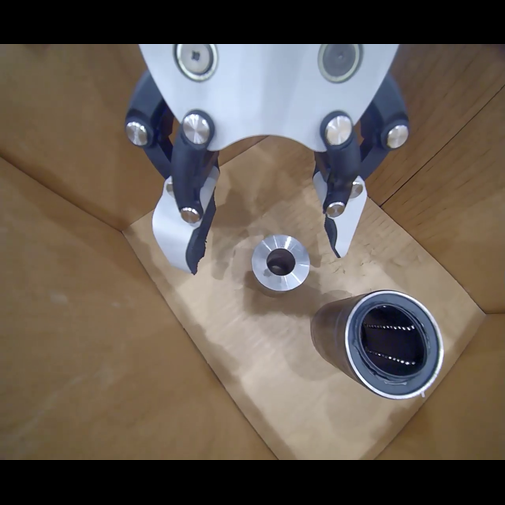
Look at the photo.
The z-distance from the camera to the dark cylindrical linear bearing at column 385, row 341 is 11.2 cm.
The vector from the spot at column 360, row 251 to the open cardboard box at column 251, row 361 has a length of 13.6 cm.
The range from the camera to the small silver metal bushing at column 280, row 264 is 13.0 cm.
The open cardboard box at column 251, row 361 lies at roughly 14.8 cm from the camera.
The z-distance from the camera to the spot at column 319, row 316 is 13.9 cm.
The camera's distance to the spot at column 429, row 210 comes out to 14.6 cm.
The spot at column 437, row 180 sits 12.8 cm from the camera.
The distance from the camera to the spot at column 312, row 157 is 20.1 cm.
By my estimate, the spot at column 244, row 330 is 15.5 cm from the camera.
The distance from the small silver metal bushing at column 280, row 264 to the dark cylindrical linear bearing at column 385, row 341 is 8.0 cm.
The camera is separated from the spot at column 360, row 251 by 17.2 cm.
